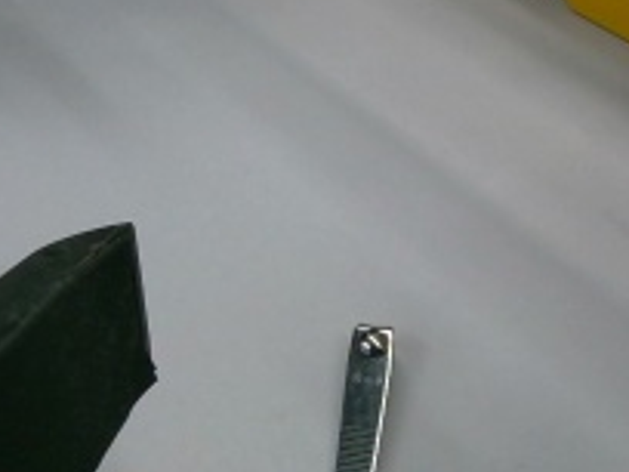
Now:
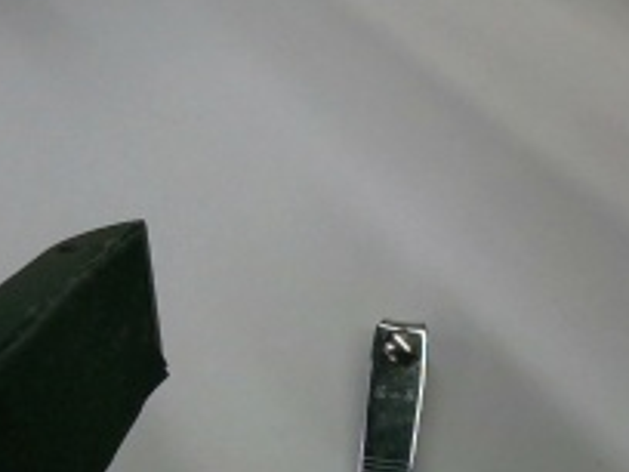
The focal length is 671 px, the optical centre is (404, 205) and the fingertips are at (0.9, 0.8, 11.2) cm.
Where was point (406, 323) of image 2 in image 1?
[377, 326]
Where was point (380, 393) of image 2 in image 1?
[357, 378]
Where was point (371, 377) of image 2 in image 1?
[347, 370]
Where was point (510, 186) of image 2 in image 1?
[464, 226]
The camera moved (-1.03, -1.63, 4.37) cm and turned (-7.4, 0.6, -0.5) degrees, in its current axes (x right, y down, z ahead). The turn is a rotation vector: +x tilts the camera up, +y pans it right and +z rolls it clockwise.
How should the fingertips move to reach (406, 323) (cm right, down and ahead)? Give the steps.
Match in image 1: (377, 326)
Lens distortion: small
Without the rotation = (377, 326) rotated by (7.4, -0.6, 0.5) degrees = (370, 238)
Shift in y = 238 - 323 = -85 px
Pixels from centre = 238 - 205 = 33 px
Depth = (focal length * move down - pixels from centre * move ahead) / shift = (671 * (-1.63) - 33 * 4.37) / (-85) = (-1093.73 - 144.21) / (-85) = -1237.94 / (-85) = 14.6 cm
Right of the camera = (x - centre x) * depth / focal length = (406 - 404) * 14.6 / 671 = 0.0 cm
Down from the camera = (y - centre y) * depth / focal length = (323 - 205) * 14.6 / 671 = 2.6 cm
From the fingertips = (right, down, depth) - fingertips = (0.0, 2.6, 14.6) - (0.9, 0.8, 11.2) = (-0.9, 1.8, 3.4) cm
Between the fingers? no
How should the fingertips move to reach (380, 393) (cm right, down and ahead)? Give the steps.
Match in image 1: (357, 378)
Lens distortion: small
Without the rotation = (357, 378) rotated by (7.4, -0.6, 0.5) degrees = (350, 288)
Shift in y = 288 - 393 = -105 px
Pixels from centre = 288 - 205 = 83 px
Depth = (focal length * move down - pixels from centre * move ahead) / shift = (671 * (-1.63) - 83 * 4.37) / (-105) = (-1093.73 - 362.71) / (-105) = -1456.44 / (-105) = 13.9 cm
Right of the camera = (x - centre x) * depth / focal length = (380 - 404) * 13.9 / 671 = -0.5 cm
Down from the camera = (y - centre y) * depth / focal length = (393 - 205) * 13.9 / 671 = 3.9 cm
From the fingertips = (right, down, depth) - fingertips = (-0.5, 3.9, 13.9) - (0.9, 0.8, 11.2) = (-1.4, 3.1, 2.7) cm
Between the fingers? no
